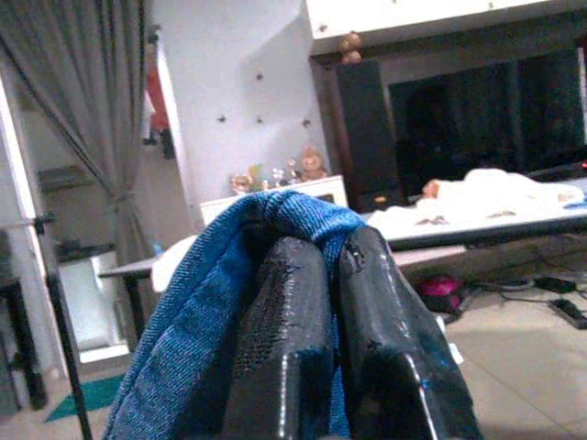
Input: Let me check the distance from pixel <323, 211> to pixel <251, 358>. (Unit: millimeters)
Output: About 41 mm.
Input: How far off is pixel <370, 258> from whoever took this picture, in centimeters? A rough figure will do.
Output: 8 cm, roughly.
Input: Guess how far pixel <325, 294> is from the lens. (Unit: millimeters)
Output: Its depth is about 70 mm.
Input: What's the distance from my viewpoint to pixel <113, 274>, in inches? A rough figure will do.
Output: 40 in from the camera.
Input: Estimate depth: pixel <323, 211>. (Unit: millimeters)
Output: It's roughly 90 mm from the lens.
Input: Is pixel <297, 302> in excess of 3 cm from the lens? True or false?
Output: true
